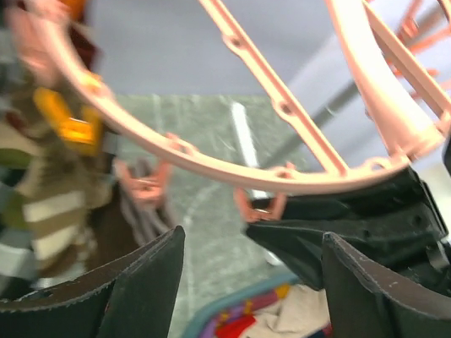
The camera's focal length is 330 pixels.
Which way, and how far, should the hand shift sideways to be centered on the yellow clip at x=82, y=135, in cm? left by 10.7 centimetres
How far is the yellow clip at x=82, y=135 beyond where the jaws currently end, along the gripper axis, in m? 0.074 metres
